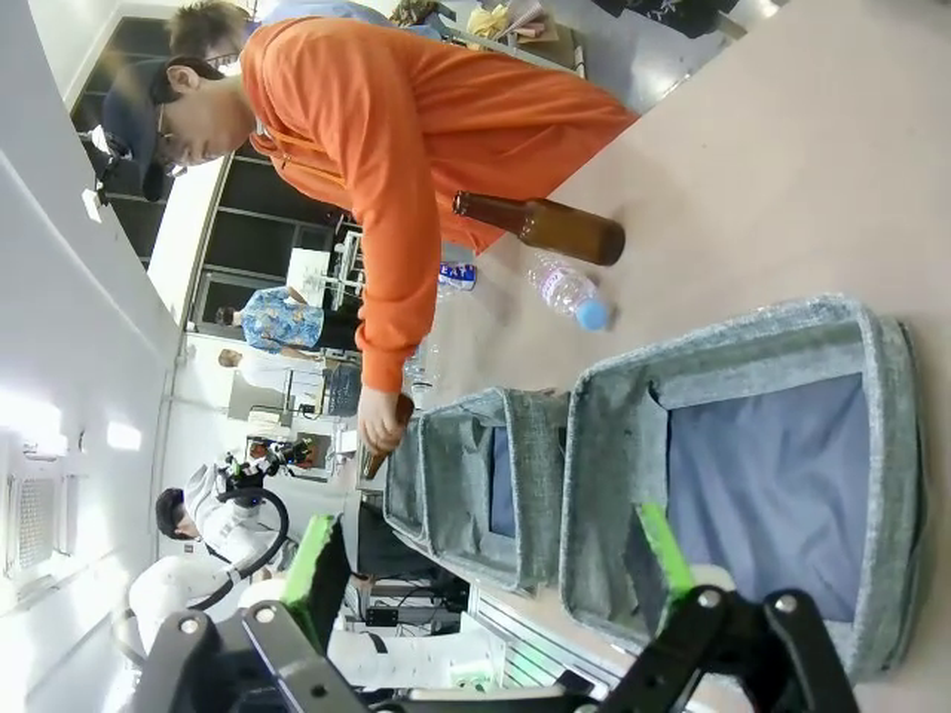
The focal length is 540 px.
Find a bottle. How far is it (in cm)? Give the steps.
Position in the image: (553, 226)
Opposite edges: (533, 245), (546, 199)
Apparent size = sqrt((546 - 533)^2 + (245 - 199)^2) = 48 px
Actual size: about 5.1 cm
Distance = focal length * actual size / apparent size = 540 * 5.1 / 48 = 57.4 cm
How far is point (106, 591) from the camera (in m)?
3.429
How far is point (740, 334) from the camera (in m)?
0.308
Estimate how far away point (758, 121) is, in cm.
39.1
